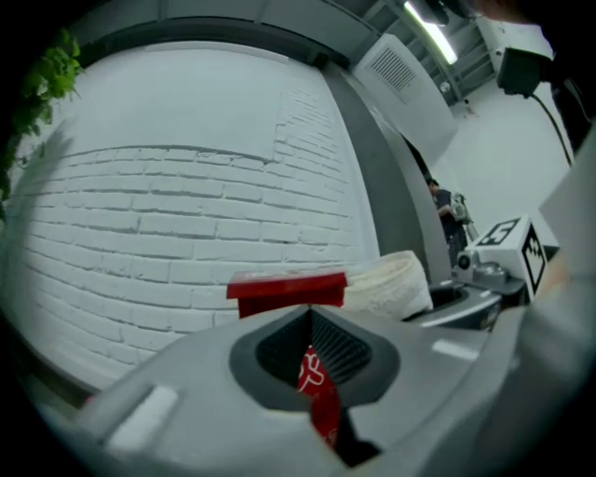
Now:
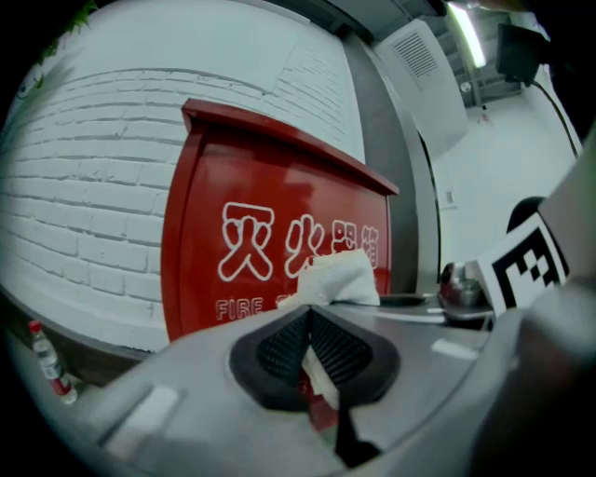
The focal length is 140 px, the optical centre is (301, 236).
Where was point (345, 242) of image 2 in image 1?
hidden
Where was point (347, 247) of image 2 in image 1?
hidden
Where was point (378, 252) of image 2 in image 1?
hidden
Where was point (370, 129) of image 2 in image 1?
[370, 173]
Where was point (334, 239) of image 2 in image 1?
hidden
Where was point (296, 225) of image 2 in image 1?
hidden
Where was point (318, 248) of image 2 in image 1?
hidden
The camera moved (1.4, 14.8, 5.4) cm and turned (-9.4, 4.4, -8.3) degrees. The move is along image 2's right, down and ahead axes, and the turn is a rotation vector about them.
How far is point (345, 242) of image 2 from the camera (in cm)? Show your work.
Same point in image 1: hidden, so can't triangulate
Depth by eye ~ 18.0 cm
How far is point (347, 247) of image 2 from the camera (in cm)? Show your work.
Same point in image 1: hidden, so can't triangulate
Depth by eye ~ 18.2 cm
